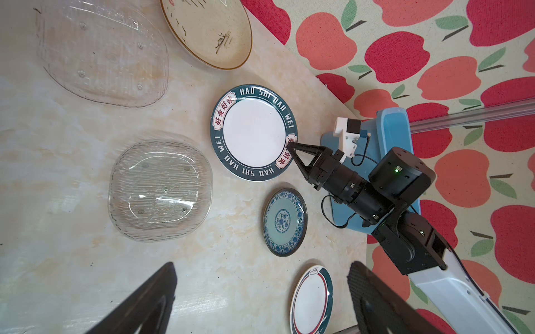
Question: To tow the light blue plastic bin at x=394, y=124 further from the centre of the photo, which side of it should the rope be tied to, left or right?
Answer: right

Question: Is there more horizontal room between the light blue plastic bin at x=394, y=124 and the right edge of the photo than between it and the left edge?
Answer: no

